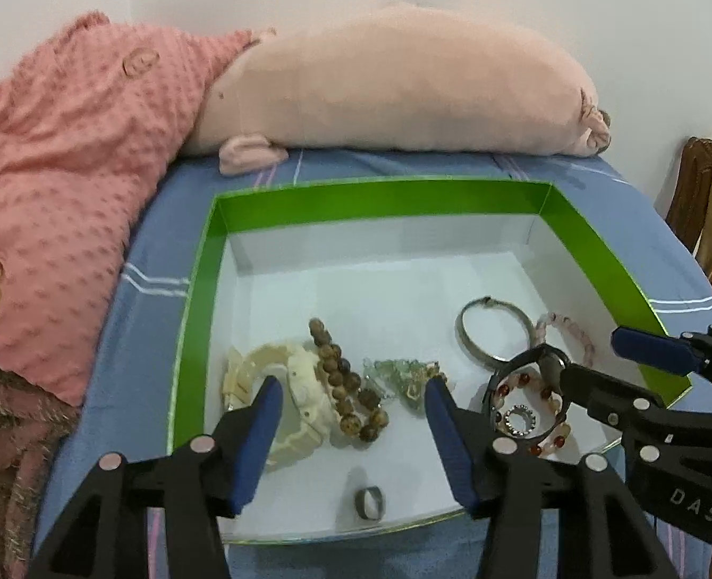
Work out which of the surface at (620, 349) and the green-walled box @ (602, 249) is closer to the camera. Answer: It's the surface at (620, 349).
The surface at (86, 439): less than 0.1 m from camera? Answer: Nope
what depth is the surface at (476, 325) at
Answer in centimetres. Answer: Estimated at 22.7 cm.
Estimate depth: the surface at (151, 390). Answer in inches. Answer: Roughly 7.2 in.
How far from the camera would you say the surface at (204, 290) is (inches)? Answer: Roughly 6.6 in from the viewpoint.
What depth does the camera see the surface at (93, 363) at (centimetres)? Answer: 18.2 cm or so.
